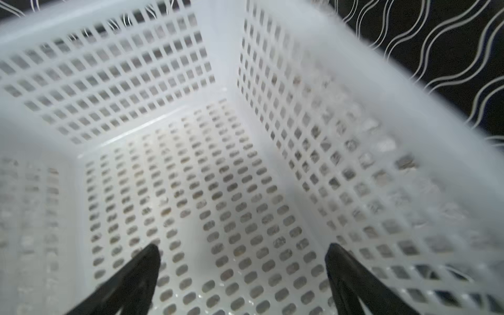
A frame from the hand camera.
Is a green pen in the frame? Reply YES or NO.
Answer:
NO.
